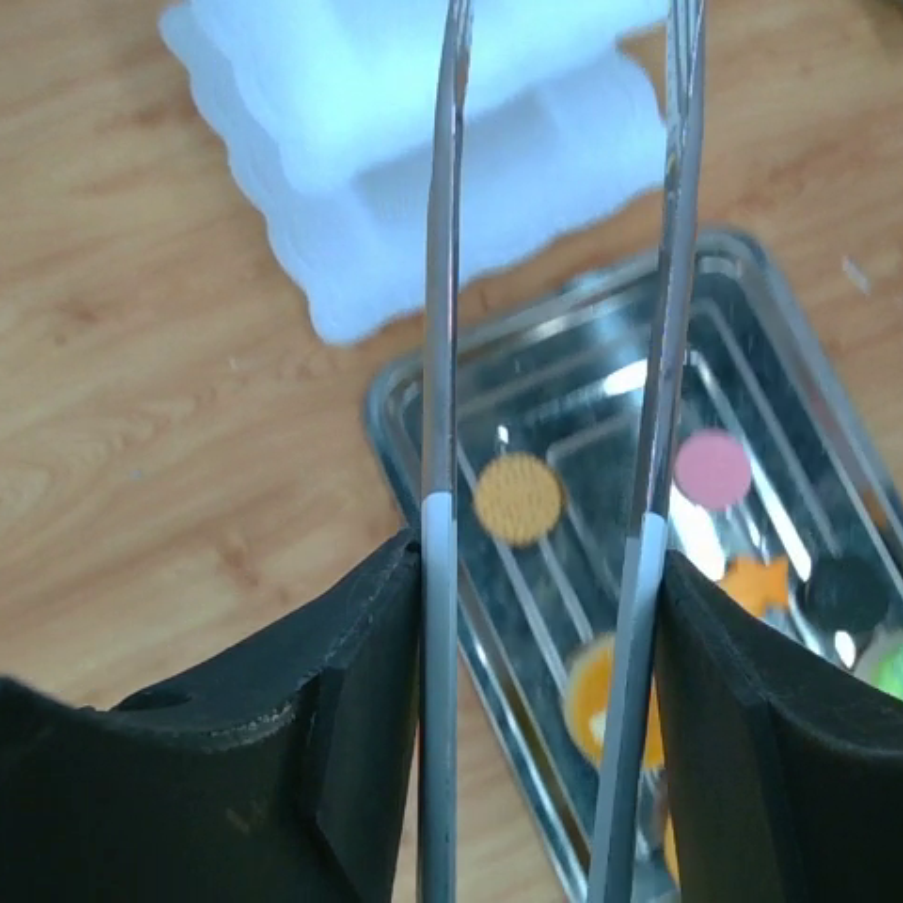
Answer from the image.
Q1. Counting sideways only, which of the yellow cookie at pixel (518, 499) or the pink cookie at pixel (712, 459) sits farther from the left side of the frame?
A1. the pink cookie

Q2. From the camera's spot, on which side of the pink cookie at pixel (712, 459) should I tell someone to look for the yellow cookie at pixel (518, 499), left or right?
A2. left

